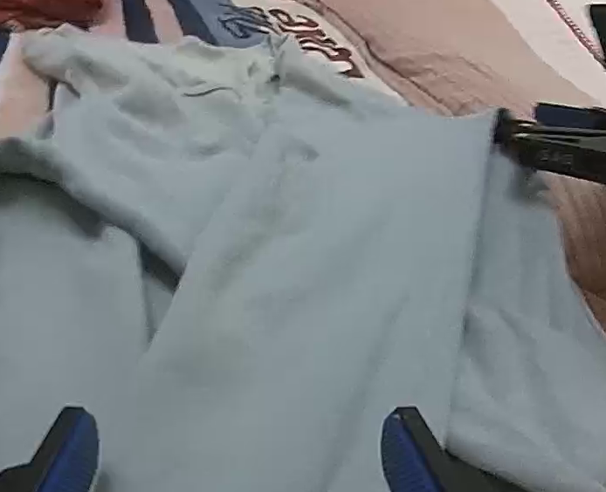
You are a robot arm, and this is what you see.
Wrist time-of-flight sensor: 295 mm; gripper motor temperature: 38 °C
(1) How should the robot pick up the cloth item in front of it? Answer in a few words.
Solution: Pinch an edge and lift gently.
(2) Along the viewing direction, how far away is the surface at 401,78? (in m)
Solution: 0.575 m.
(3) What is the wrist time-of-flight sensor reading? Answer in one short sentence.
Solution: The wrist time-of-flight sensor reads 295 mm.
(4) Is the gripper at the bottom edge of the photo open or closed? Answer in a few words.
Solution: It is open.
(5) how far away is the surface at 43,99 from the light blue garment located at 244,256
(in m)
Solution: 0.193 m.
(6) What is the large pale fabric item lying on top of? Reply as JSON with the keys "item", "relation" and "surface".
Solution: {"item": "light blue garment", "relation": "on", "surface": "pinkish-brown bedding"}
